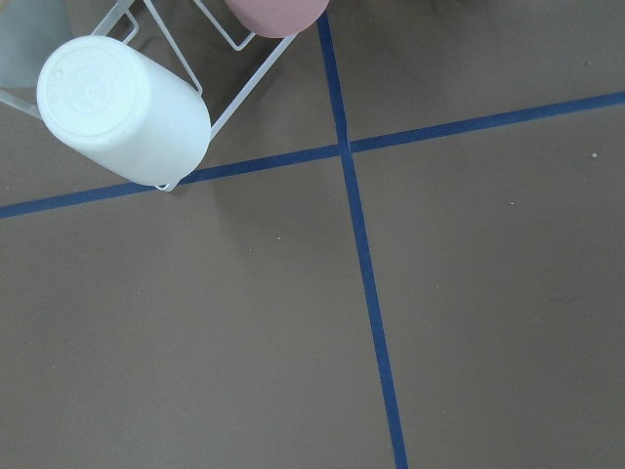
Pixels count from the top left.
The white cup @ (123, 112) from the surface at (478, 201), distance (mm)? Close to 274 millimeters.
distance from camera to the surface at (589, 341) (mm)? 367 millimeters or so.
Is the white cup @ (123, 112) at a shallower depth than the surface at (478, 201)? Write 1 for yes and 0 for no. 1
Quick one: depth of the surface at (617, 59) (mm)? The surface at (617, 59) sits about 366 millimeters away.
